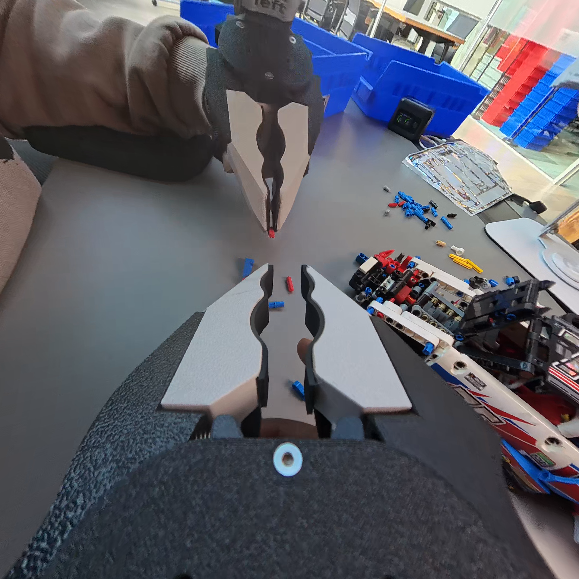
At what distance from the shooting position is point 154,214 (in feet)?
0.792

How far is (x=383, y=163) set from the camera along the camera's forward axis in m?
0.442

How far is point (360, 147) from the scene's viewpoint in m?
0.458

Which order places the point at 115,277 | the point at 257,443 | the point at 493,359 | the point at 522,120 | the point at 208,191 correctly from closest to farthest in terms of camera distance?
1. the point at 257,443
2. the point at 493,359
3. the point at 115,277
4. the point at 208,191
5. the point at 522,120

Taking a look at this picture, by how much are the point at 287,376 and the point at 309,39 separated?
690mm

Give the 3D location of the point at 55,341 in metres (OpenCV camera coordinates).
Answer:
(-0.152, 0.034, 0.158)

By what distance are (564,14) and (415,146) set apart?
523.0 centimetres

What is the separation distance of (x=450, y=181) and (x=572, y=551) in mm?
476

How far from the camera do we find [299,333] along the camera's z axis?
20.3 cm

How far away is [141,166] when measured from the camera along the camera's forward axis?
0.862ft

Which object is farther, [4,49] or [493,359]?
[4,49]

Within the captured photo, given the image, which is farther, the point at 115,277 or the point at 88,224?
the point at 88,224

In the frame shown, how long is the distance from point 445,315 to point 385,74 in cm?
55.0

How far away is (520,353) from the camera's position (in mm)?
190

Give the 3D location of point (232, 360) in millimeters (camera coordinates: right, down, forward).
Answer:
(-18, 22, 76)

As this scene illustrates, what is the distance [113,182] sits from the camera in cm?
25.4

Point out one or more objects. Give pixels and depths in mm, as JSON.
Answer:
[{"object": "blue pin", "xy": [275, 304], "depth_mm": 208}, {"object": "instruction sheet", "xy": [454, 175], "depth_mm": 452}, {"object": "red pin", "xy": [271, 233], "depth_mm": 179}, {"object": "grey table", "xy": [125, 266], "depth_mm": 201}, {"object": "white board", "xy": [526, 247], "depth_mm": 374}, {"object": "part-built car", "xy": [438, 316], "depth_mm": 205}]

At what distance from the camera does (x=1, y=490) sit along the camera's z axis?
0.116 metres
